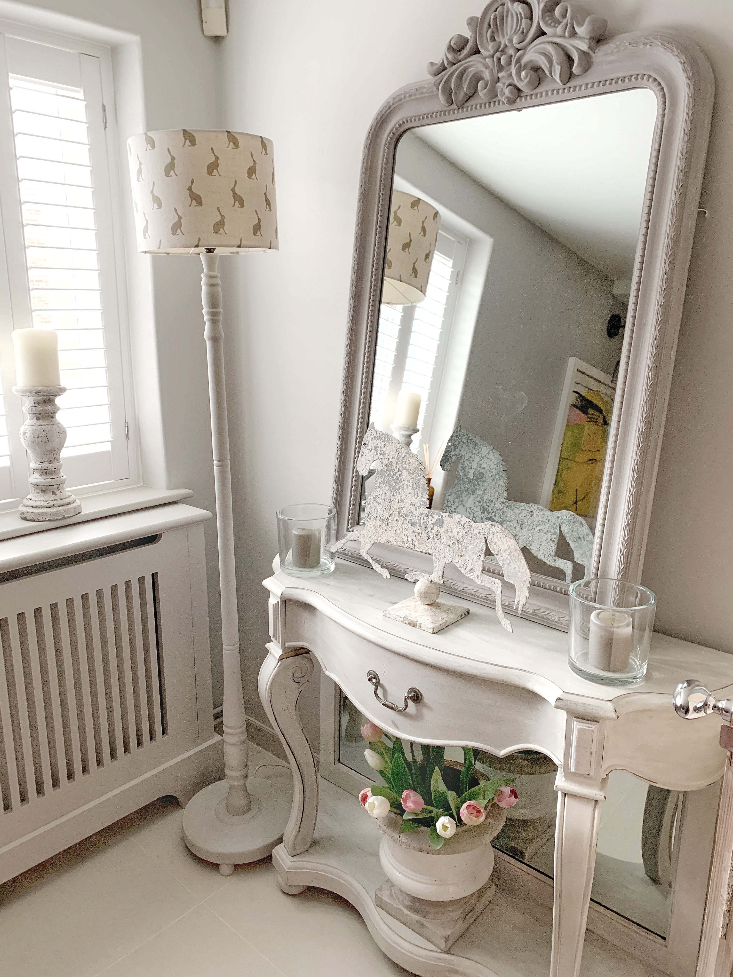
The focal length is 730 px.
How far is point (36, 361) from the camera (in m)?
1.704
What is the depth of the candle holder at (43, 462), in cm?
180.7
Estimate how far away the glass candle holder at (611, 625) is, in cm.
120.6
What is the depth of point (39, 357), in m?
1.704
